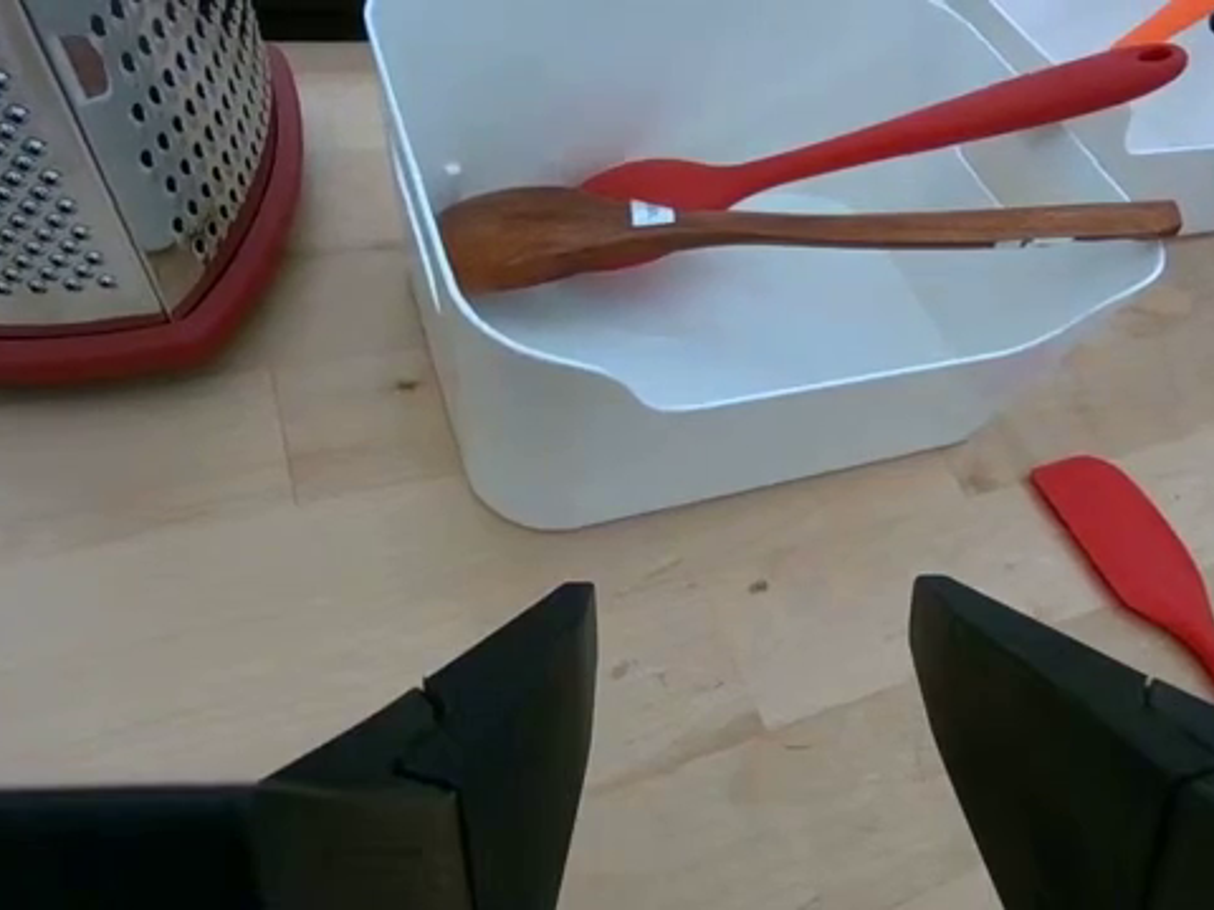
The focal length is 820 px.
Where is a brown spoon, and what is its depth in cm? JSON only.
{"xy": [792, 228], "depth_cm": 23.9}
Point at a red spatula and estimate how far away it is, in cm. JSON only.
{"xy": [1146, 570], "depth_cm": 26.3}
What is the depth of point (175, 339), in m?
0.209
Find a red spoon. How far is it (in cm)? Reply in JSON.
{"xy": [894, 140], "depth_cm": 23.8}
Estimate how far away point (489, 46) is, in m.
0.229
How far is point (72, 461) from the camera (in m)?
0.205
